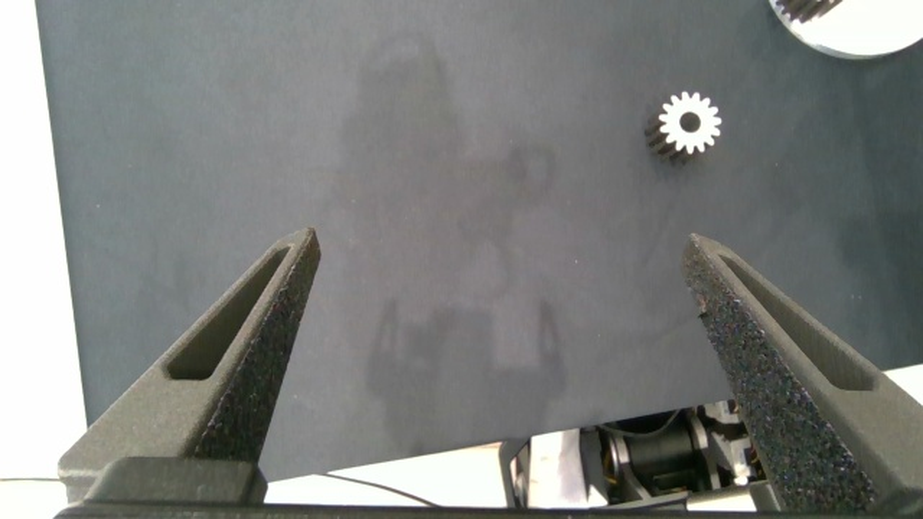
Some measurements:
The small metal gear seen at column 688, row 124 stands 25 mm high.
